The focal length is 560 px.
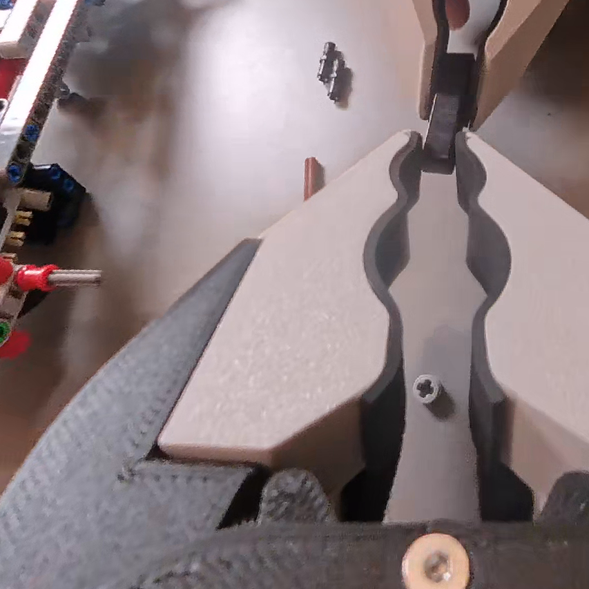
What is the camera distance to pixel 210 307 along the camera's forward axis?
9.0cm

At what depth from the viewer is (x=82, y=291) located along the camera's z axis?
23.0 centimetres

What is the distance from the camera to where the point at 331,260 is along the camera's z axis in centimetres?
9.4

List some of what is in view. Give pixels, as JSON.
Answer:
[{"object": "small black beam", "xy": [441, 126]}, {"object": "reddish-brown axle", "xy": [311, 175]}]

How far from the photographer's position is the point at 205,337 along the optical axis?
0.086 metres

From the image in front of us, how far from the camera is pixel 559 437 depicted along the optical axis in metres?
0.064

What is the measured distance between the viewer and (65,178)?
0.233 m
